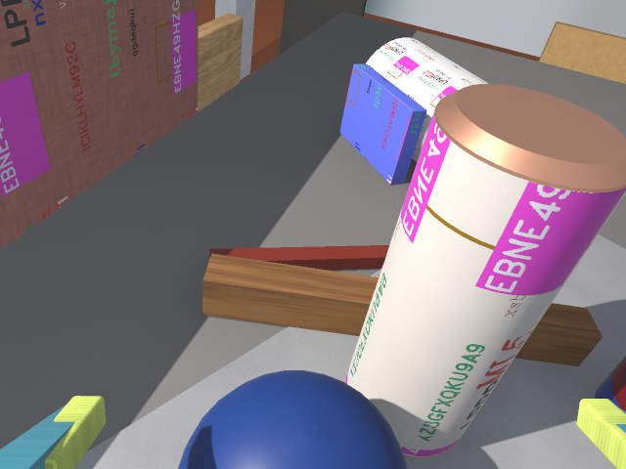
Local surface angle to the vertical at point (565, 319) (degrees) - 90 degrees
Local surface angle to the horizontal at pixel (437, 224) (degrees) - 90 degrees
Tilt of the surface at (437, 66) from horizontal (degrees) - 15 degrees
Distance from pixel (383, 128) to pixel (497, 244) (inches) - 9 inches
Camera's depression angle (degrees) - 38 degrees
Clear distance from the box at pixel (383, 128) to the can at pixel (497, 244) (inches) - 6 inches
